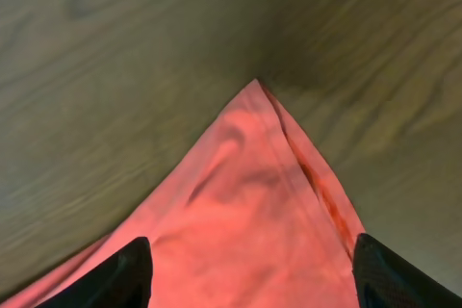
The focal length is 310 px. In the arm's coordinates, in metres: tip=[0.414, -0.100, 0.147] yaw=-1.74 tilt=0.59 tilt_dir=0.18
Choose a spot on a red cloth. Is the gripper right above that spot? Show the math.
Red cloth: pixel (247, 220)
Spot straight below the gripper: (294, 214)
Offset right in the image ≈ -0.039 m
Offset up in the image ≈ -0.006 m
Image right, in the arm's axes = (cos(yaw), sin(yaw)) = (cos(-1.74), sin(-1.74)) = (-0.168, -0.986)
Image up, in the arm's axes = (-sin(yaw), cos(yaw)) = (0.986, -0.168)
Move = offset right · image right + offset up · image up = -0.039 · (-0.168, -0.986) + (-0.006) · (0.986, -0.168) = (0.001, 0.039) m
Target = tip + move = (0.414, -0.100) + (0.001, 0.039) = (0.415, -0.061) m
Length of the move = √(0.001² + 0.039²) = 0.039 m
Lined up (within 0.02 m)? 0.039 ≥ 0.02, so no
